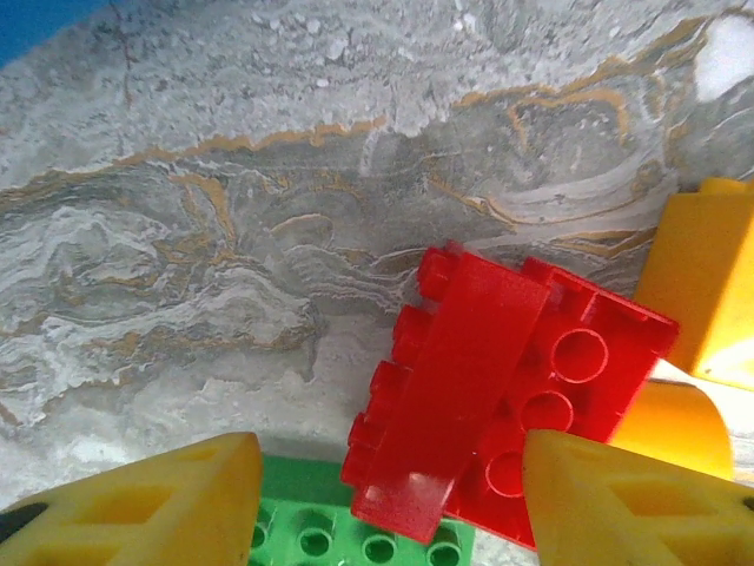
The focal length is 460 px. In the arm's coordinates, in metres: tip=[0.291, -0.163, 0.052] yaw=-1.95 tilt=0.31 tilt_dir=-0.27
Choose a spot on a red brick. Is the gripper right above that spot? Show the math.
Red brick: pixel (495, 389)
Where the gripper would land: (390, 443)
Gap right in the picture ~ 0.022 m
Gap up in the picture ~ 0.013 m
Picture right, in the arm's axes = (cos(yaw), sin(yaw)) = (cos(-1.95), sin(-1.95)) = (-0.370, -0.929)
Picture up, in the arm's axes = (-sin(yaw), cos(yaw)) = (0.929, -0.370)
Move = gap right * picture right + gap up * picture up = 0.022 * (-0.370, -0.929) + 0.013 * (0.929, -0.370) = (0.004, -0.025) m
New position = tip + move = (0.291, -0.163) + (0.004, -0.025) = (0.295, -0.188) m
Distance to move = sqrt(0.004**2 + (-0.025)**2) = 0.025 m
Lined up (within 0.02 m)? 0.025 >= 0.02, so no
